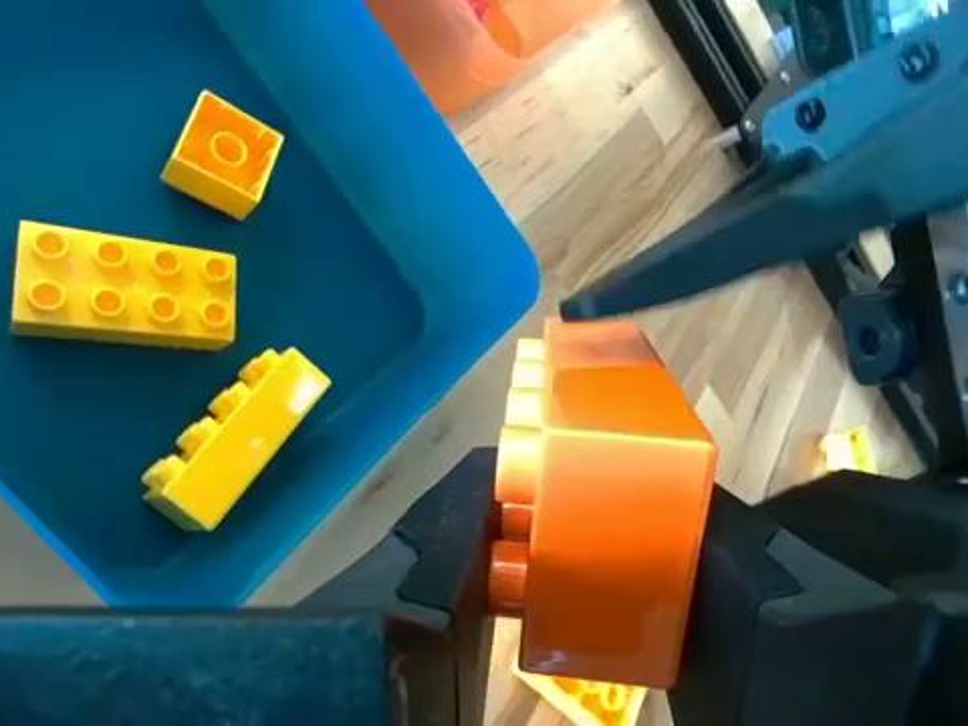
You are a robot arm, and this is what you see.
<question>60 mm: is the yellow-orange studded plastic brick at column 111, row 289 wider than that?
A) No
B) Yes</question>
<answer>A</answer>
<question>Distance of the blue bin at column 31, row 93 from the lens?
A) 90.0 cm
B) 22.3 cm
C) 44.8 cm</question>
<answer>B</answer>
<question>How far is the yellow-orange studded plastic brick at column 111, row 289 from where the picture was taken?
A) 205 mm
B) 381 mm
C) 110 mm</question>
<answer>A</answer>
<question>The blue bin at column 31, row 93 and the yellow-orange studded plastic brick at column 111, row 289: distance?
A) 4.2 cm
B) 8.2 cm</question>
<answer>B</answer>
